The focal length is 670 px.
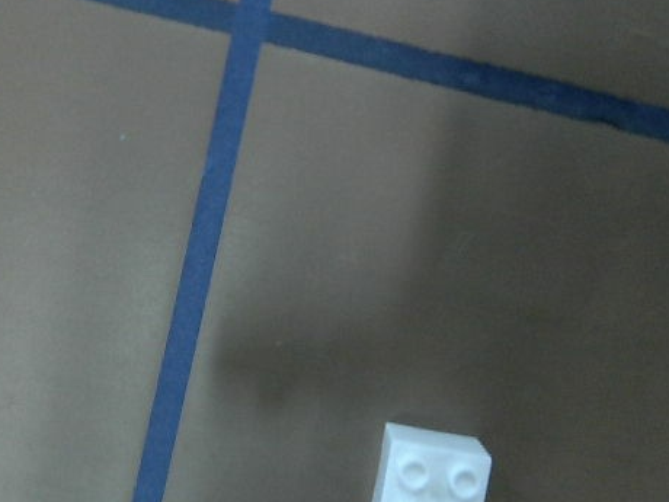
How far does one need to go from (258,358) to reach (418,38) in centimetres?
11.7

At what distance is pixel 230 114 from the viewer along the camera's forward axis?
222 millimetres

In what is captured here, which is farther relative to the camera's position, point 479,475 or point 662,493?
point 662,493

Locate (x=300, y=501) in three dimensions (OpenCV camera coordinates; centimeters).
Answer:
(-1.2, 8.6, 22.8)

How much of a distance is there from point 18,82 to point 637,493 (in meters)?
0.249

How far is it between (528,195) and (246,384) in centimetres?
11.3

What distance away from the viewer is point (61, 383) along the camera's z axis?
0.224m

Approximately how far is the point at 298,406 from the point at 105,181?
99 mm

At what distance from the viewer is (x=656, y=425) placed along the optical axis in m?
0.230

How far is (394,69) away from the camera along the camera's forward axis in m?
0.222

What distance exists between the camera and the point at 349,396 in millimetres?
227

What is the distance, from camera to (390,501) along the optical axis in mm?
209

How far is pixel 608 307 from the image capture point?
0.747 feet

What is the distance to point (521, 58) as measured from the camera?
0.222 m

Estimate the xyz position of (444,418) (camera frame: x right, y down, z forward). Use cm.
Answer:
(3.7, 5.7, 22.8)

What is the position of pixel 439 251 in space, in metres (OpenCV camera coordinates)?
(0.035, 0.000, 0.225)

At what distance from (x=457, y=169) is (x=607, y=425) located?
0.100 metres

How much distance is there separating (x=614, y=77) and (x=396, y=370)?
0.119 meters

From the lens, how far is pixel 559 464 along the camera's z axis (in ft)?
0.754
